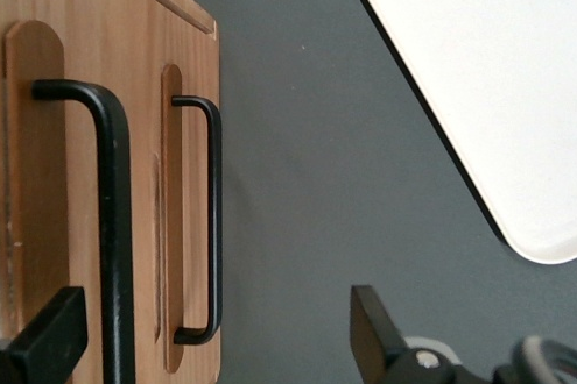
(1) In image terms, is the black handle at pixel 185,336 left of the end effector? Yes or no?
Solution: yes
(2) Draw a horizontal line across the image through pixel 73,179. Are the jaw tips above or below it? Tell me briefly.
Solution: The jaw tips appear below pixel 73,179 in the image.
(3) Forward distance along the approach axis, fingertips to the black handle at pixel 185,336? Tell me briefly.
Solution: 13.8 centimeters more.
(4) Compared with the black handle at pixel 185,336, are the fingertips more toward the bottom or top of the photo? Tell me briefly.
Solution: The fingertips are closer to the top edge than the black handle at pixel 185,336.
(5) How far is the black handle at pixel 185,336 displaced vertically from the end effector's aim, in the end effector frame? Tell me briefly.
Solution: 10.0 centimeters down in the wrist view.
